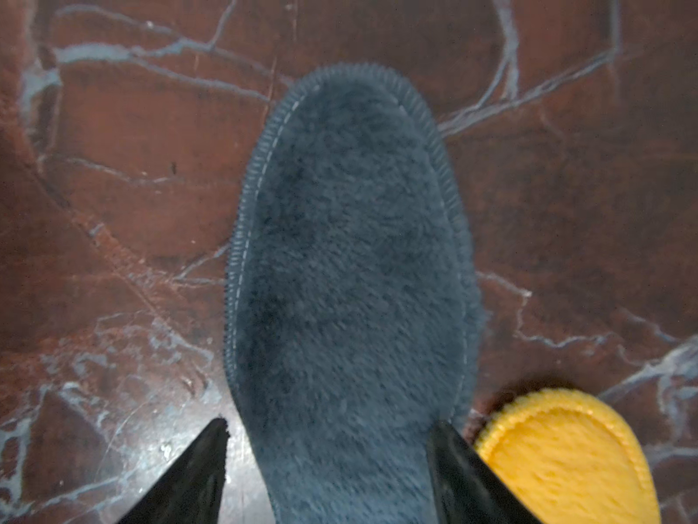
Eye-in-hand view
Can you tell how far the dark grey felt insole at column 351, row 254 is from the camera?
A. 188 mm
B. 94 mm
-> B.
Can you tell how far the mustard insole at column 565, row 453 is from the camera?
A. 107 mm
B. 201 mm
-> A.
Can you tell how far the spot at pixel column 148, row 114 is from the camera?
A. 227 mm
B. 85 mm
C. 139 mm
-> B.
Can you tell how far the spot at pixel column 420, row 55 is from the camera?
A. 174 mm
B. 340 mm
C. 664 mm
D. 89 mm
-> D.
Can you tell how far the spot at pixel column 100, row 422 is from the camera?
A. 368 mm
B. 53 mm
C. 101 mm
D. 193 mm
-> C.
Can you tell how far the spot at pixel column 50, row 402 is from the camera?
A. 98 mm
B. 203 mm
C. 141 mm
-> A.
